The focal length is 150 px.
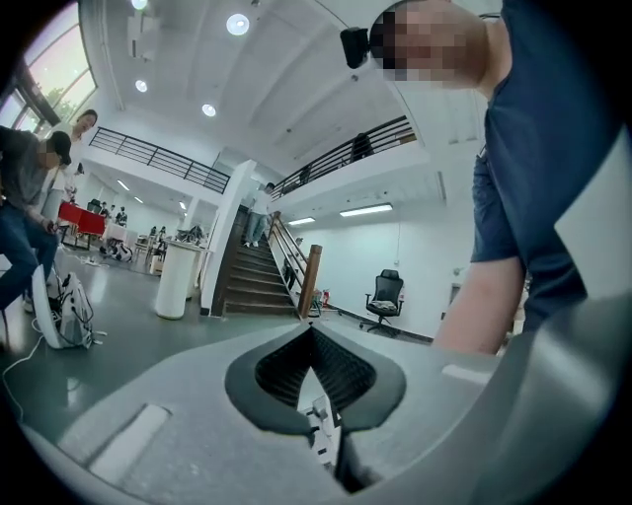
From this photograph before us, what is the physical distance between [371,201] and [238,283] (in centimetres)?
316.8

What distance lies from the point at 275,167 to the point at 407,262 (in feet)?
21.21

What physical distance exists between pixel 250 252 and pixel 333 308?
7.767ft

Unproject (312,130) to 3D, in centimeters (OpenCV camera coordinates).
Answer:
(-10.9, -459.2, 474.5)

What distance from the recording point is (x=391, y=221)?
300.4 centimetres

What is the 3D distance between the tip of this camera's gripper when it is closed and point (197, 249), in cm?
167.7

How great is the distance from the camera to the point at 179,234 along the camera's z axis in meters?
2.94

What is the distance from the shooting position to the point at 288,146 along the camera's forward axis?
224.98 inches

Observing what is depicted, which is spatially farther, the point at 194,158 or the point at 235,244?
the point at 194,158

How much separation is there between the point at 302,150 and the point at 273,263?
209.70 inches

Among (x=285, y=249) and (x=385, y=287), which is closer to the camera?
(x=385, y=287)

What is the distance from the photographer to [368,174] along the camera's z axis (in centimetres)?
218.2

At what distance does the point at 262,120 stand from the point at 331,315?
276.75 inches

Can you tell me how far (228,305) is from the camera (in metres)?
1.74

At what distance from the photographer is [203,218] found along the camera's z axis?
5.25m

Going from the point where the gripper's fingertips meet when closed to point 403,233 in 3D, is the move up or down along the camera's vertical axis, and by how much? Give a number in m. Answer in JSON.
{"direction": "up", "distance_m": 0.419}

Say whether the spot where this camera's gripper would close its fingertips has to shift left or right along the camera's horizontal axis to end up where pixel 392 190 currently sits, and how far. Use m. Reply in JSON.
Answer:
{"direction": "right", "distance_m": 1.498}

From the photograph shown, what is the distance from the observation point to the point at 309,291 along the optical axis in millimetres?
2508

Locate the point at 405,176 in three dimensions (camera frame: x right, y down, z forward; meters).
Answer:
(1.332, -1.118, 1.874)

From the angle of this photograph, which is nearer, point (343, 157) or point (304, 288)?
point (304, 288)

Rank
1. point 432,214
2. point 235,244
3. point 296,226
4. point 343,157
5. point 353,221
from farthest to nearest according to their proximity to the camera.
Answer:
point 296,226 → point 353,221 → point 343,157 → point 432,214 → point 235,244

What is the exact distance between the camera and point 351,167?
2.48 m

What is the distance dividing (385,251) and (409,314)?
132.9 centimetres

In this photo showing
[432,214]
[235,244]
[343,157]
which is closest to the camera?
[235,244]

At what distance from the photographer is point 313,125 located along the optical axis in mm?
4522

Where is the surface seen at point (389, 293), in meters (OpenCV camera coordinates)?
(1.380, 0.790, 2.552)

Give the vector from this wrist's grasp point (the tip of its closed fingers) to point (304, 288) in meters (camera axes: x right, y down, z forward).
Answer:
(-0.194, 0.593, 2.408)
